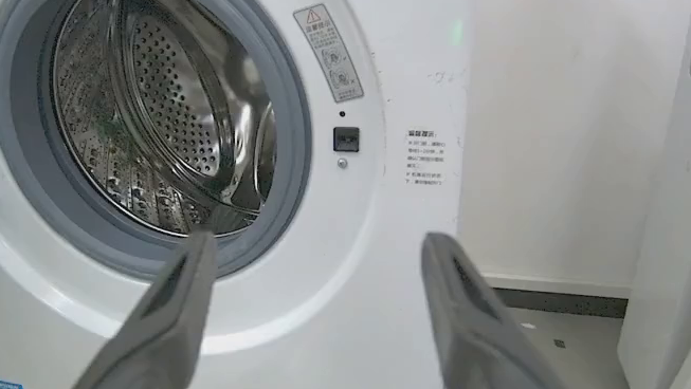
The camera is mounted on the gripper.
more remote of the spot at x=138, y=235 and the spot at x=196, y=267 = spot at x=138, y=235
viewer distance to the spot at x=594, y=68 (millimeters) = 864
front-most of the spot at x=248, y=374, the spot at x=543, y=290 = spot at x=248, y=374
